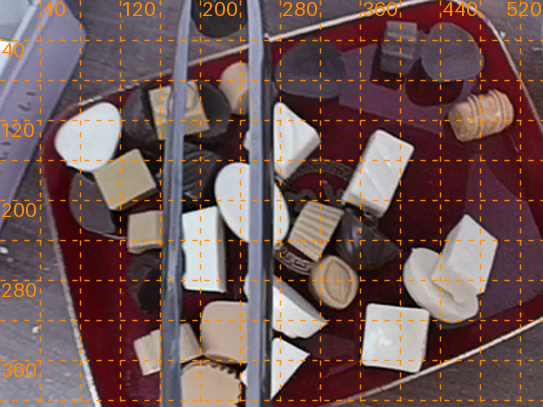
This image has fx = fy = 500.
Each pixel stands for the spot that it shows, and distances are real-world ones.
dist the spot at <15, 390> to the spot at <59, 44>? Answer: 0.178 m
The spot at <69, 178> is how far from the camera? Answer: 0.223 m
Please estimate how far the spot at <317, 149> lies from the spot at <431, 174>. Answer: 0.058 m
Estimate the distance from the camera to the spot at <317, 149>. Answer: 0.236 m
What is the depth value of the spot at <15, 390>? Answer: 0.214 m
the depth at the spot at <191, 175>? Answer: 0.215 m
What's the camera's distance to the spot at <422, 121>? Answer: 0.239 m
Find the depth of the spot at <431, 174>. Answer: 0.234 m
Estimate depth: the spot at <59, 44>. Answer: 0.225 m
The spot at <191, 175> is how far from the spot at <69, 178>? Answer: 0.062 m
